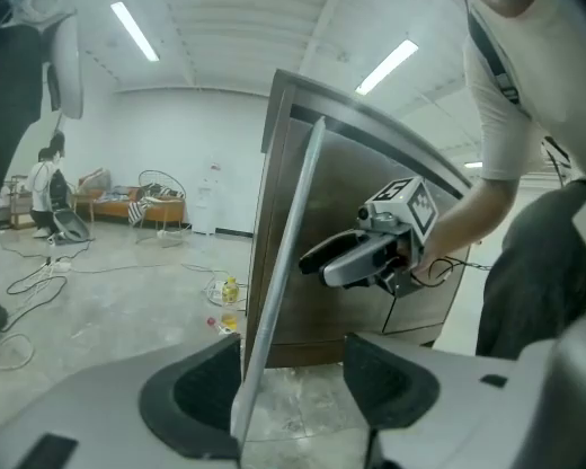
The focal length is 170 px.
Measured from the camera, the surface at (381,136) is 0.327 metres away.
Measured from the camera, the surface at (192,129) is 2.683 metres away.
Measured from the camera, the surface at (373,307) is 0.391 metres away.
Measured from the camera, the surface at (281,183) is 0.291 metres away.
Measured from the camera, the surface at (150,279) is 0.855 metres away.
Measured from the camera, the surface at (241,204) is 3.087 metres away.
